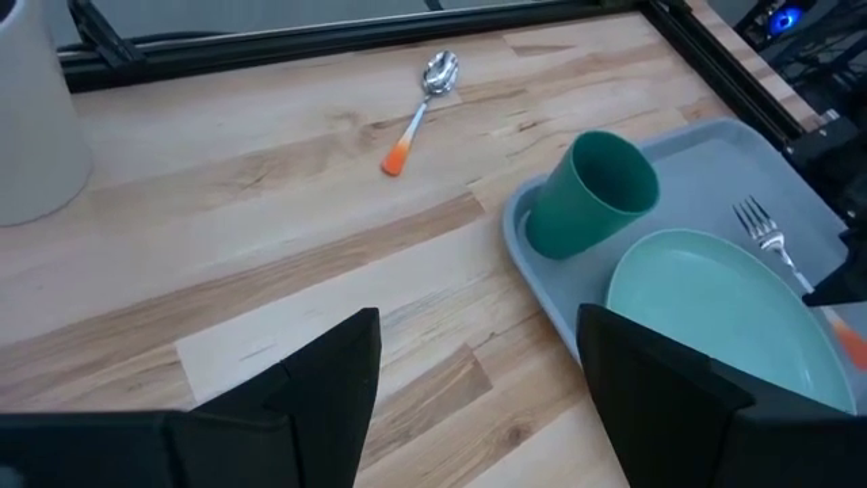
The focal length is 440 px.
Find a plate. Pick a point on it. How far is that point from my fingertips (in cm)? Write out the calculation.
Where the fingertips would meet: pixel (478, 325), depth: about 11.0 cm
Plate: pixel (694, 289), depth: about 43.2 cm
Forward = object depth - fingertip depth = 43.2 - 11.0 = 32.2 cm
Right of the fingertips: about 24.4 cm
Down from the fingertips: about 2.1 cm
Straight-line distance = sqrt(forward^2 + right^2 + down^2) = sqrt(32.2^2 + 24.4^2 + 2.1^2) = 40.5 cm
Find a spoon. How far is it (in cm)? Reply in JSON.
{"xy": [440, 73], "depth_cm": 46.0}
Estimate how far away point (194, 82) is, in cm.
38.7
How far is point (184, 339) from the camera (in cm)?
29.1
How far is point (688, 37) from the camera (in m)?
0.673
